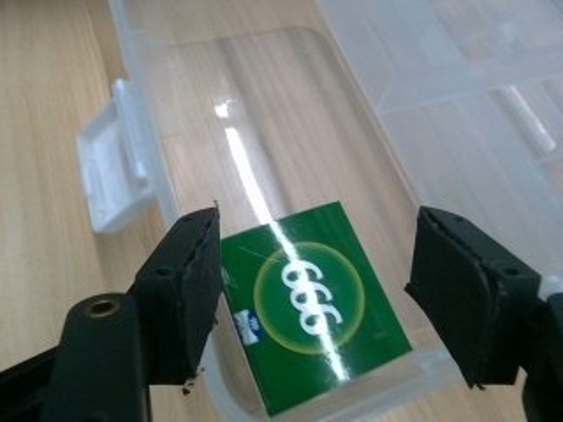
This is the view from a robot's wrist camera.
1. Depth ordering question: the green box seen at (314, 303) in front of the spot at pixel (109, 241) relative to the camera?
yes
